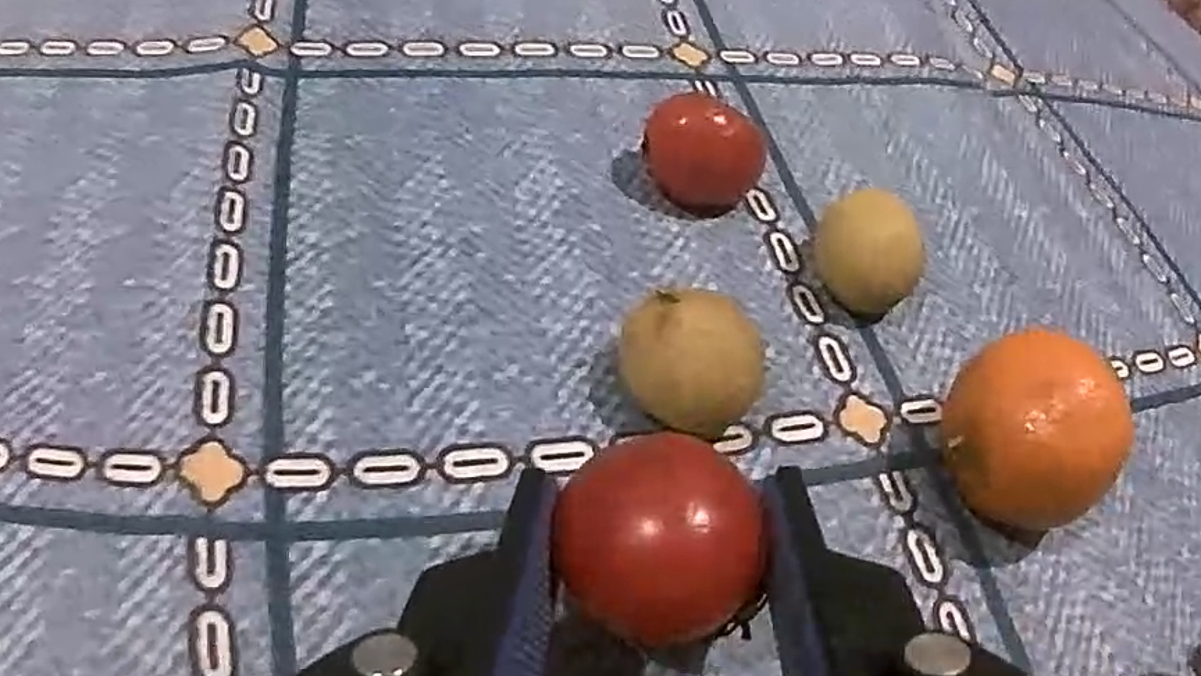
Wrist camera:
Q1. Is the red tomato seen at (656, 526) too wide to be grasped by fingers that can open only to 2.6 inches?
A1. nope

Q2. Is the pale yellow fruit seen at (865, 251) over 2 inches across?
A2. nope

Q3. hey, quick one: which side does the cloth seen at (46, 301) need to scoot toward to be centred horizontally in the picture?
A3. right

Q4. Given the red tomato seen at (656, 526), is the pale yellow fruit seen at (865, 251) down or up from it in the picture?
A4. up

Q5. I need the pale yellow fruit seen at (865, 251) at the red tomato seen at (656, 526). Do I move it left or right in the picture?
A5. left

